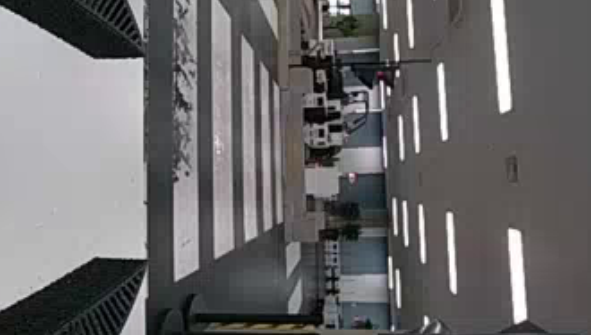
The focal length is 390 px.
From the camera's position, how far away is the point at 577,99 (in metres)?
2.737

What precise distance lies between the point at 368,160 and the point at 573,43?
11.616 meters

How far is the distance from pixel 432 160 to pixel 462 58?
241.4cm

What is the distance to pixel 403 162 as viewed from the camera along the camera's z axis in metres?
10.384

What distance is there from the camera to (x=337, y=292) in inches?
553.81

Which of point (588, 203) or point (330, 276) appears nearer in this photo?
point (588, 203)

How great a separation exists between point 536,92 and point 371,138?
11102 mm

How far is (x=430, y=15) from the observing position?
6865 millimetres

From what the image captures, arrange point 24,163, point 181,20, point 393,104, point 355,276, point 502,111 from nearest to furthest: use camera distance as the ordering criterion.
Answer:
point 24,163
point 181,20
point 502,111
point 393,104
point 355,276

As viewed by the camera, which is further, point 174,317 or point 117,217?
point 174,317

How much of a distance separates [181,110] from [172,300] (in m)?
1.211

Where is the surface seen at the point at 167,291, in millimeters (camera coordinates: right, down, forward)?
(-758, 731, 2298)

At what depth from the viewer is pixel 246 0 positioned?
4424 mm

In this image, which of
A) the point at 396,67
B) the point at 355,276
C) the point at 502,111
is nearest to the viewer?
the point at 502,111

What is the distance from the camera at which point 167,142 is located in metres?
2.344

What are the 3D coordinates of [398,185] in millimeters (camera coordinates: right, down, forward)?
(3071, 529, 11738)

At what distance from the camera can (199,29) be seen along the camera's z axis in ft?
9.583

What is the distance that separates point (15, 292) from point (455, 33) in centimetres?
607.4

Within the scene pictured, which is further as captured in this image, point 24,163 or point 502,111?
point 502,111

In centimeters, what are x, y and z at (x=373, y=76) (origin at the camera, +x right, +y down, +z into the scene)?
(130.7, -154.1, 653.7)

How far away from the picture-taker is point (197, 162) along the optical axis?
2.822 metres

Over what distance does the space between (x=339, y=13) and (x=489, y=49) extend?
1053.9 cm

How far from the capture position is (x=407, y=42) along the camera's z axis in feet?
29.809
